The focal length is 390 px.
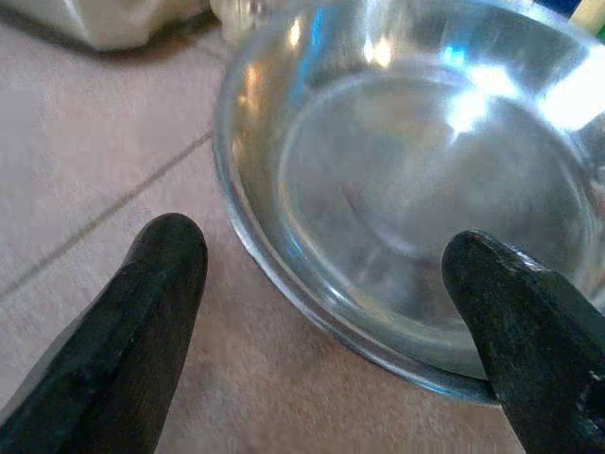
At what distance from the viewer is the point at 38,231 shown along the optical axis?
13.6 centimetres

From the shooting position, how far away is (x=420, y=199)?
0.15 metres

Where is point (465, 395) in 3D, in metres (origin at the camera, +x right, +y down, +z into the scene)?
(0.035, 0.037, 0.081)

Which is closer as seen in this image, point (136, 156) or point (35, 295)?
point (35, 295)

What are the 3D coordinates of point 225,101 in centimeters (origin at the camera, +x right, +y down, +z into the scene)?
(-2.6, -4.1, 12.4)

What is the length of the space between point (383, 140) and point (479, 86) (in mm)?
62

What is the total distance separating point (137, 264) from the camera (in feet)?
0.24

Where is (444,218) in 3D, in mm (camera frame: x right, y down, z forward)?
(54, -3, 147)

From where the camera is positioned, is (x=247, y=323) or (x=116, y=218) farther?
(x=116, y=218)

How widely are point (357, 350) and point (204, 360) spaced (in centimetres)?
5.2

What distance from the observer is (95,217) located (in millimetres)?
142

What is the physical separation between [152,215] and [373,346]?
9.9 cm

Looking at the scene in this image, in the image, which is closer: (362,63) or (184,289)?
(184,289)

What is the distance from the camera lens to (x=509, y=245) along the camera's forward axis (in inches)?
3.45

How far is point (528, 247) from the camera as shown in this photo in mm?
144

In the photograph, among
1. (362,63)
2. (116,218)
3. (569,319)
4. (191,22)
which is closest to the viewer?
(569,319)

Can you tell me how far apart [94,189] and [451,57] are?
0.17 m

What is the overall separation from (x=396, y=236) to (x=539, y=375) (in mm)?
76

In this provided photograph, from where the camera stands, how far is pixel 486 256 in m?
0.09

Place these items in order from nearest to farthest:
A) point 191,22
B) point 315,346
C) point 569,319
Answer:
point 569,319
point 315,346
point 191,22

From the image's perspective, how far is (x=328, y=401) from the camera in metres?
0.11

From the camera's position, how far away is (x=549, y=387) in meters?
0.06

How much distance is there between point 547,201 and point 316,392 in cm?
12.3
